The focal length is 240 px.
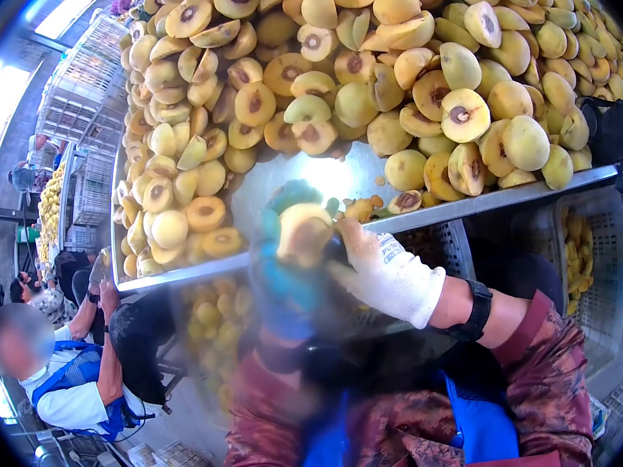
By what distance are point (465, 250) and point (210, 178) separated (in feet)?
1.577

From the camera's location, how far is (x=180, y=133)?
330 mm

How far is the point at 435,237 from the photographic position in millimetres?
605

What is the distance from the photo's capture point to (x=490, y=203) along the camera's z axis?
0.230 metres

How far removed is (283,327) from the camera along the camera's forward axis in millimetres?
228

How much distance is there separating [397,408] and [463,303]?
0.138 m

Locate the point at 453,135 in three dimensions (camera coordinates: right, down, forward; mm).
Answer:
(161, -114, 221)

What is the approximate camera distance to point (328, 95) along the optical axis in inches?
11.74

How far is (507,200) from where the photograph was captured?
0.725ft

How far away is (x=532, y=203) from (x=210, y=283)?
0.940 m

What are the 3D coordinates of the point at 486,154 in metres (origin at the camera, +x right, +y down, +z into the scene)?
(0.197, -0.091, 0.208)

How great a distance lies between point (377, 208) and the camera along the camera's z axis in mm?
325

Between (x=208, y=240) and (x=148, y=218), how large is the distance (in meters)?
0.132

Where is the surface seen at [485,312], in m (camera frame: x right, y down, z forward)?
(0.165, 0.075, 0.174)

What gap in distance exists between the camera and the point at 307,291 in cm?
23.2

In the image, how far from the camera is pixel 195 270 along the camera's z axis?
37.6 cm
